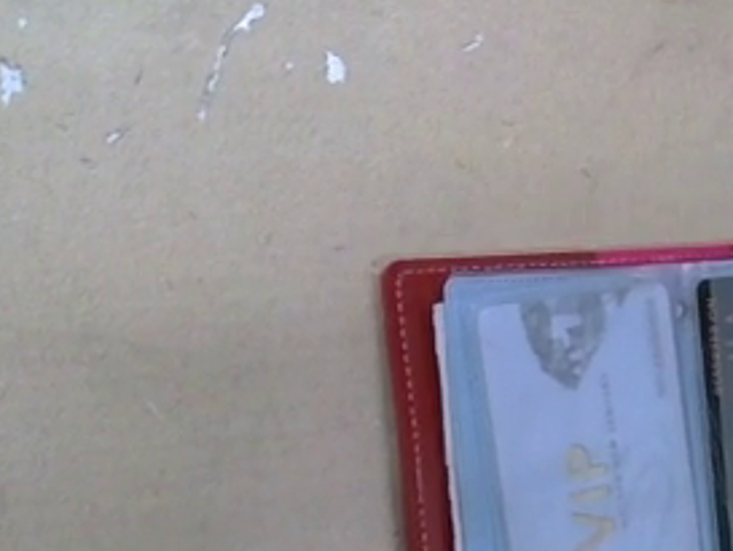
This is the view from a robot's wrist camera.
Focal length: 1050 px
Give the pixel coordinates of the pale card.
[573, 474]
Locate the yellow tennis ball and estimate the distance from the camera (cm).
I don't see a yellow tennis ball.
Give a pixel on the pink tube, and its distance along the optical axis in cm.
There isn't a pink tube in this view.
